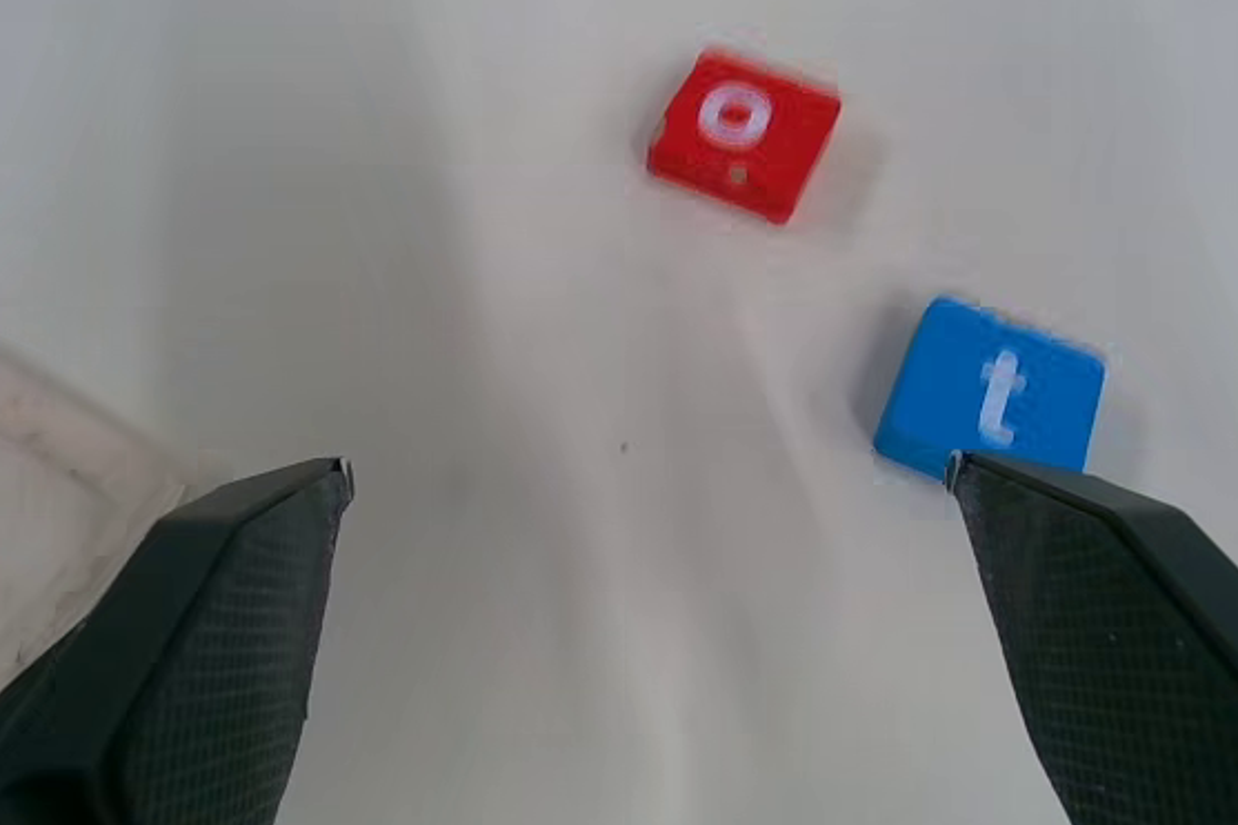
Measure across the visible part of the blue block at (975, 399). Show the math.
Actual size ≈ 3.2 cm
Edge pixels: (901, 371), (1087, 441)
Size in pixels = sqrt((1087 - 901)^2 + (441 - 371)^2) = 199 px
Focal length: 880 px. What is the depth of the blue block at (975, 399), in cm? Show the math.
Depth = focal length * actual size / size in pixels = 880 * 3.2 / 199 = 14.2 cm
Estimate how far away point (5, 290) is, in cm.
17.1
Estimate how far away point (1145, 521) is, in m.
0.07
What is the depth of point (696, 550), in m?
0.15
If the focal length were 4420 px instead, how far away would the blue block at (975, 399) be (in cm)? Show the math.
Depth = focal length * actual size / size in pixels = 4420 * 3.2 / 199 = 71.1 cm
